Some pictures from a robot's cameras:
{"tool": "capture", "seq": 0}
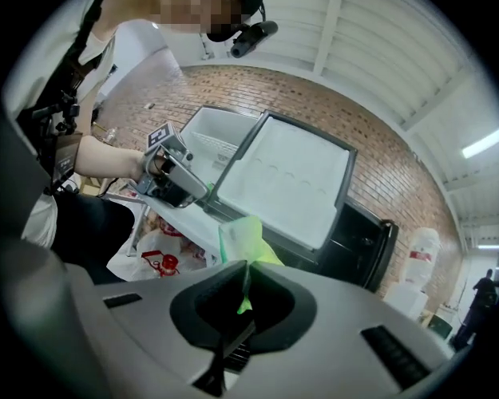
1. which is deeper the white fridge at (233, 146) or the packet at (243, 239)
white fridge
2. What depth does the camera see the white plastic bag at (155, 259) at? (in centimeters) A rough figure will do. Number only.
40
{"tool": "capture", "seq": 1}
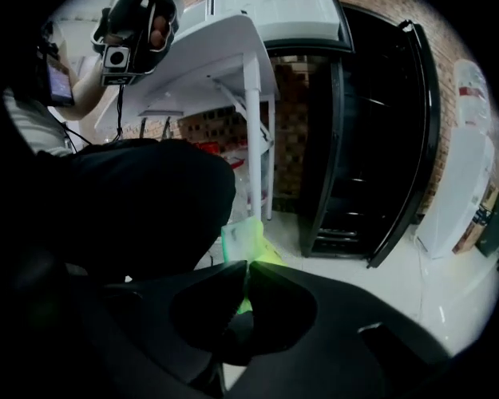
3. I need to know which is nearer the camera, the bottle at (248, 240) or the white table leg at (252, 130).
bottle
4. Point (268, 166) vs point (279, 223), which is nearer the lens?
point (268, 166)
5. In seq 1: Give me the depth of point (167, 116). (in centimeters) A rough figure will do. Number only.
52
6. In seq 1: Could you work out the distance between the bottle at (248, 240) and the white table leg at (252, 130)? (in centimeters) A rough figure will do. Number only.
23
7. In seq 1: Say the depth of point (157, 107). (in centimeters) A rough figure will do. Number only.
38
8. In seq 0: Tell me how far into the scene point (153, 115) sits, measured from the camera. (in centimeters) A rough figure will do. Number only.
110
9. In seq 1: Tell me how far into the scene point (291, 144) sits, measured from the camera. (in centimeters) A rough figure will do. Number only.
65
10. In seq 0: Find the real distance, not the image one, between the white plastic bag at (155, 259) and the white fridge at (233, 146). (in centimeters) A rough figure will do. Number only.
60
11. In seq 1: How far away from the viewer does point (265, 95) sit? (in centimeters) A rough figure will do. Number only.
45
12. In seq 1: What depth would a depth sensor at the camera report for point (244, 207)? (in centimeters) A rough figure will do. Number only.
59
